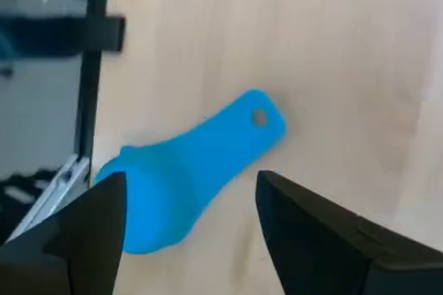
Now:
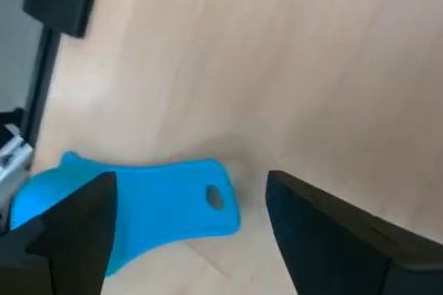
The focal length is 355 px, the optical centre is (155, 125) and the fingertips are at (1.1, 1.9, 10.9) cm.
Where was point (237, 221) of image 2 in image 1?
[283, 127]
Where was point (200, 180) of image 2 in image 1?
[245, 110]
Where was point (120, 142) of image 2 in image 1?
[169, 119]
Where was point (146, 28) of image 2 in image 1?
[173, 28]
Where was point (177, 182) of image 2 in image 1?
[229, 120]
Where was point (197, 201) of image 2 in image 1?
[246, 128]
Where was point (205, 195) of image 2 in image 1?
[252, 119]
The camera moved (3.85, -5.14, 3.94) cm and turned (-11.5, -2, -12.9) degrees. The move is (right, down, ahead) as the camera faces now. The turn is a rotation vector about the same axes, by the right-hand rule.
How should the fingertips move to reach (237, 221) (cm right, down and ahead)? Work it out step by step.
In image 1: (283, 127)
Lens distortion: small
With the camera's turn undone = (283, 127) rotated by (11.5, 2, 12.9) degrees = (303, 86)
Shift in y = 86 - 221 = -135 px
Pixels from centre = 86 - 125 = -39 px
Depth = (focal length * move down - pixels from centre * move ahead) / shift = (355 * (-5.14) - (-39) * 3.94) / (-135) = (-1824.7 - (-153.66)) / (-135) = -1671.04 / (-135) = 12.4 cm
Right of the camera = (x - centre x) * depth / focal length = (237 - 155) * 12.4 / 355 = 2.9 cm
Down from the camera = (y - centre y) * depth / focal length = (221 - 125) * 12.4 / 355 = 3.4 cm
Offset = (right, down, depth) - fingertips = (2.9, 3.4, 12.4) - (1.1, 1.9, 10.9) = (1.8, 1.5, 1.5) cm
Between the fingers? no
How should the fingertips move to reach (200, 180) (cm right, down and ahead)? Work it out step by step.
In image 1: (245, 110)
Lens distortion: small
With the camera's turn undone = (245, 110) rotated by (11.5, 2, 12.9) degrees = (270, 60)
Shift in y = 60 - 180 = -120 px
Pixels from centre = 60 - 125 = -65 px
Depth = (focal length * move down - pixels from centre * move ahead) / shift = (355 * (-5.14) - (-65) * 3.94) / (-120) = (-1824.7 - (-256.1)) / (-120) = -1568.6 / (-120) = 13.1 cm
Right of the camera = (x - centre x) * depth / focal length = (200 - 155) * 13.1 / 355 = 1.7 cm
Down from the camera = (y - centre y) * depth / focal length = (180 - 125) * 13.1 / 355 = 2.0 cm
Offset = (right, down, depth) - fingertips = (1.7, 2.0, 13.1) - (1.1, 1.9, 10.9) = (0.6, 0.1, 2.2) cm
Between the fingers? no
